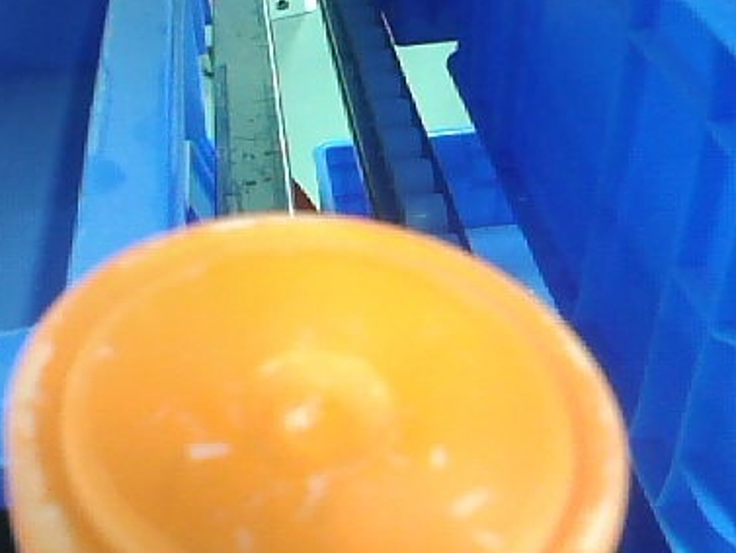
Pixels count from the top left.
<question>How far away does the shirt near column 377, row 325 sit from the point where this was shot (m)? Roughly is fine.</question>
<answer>I don't see any shirt in this image.</answer>
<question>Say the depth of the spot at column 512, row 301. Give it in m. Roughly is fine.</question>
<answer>0.09 m or so.</answer>
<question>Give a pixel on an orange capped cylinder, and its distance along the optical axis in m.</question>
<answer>column 315, row 452, 0.07 m</answer>
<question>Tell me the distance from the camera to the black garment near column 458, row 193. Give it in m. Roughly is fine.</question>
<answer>I can't answer that: there isn't a black garment in the photo.</answer>
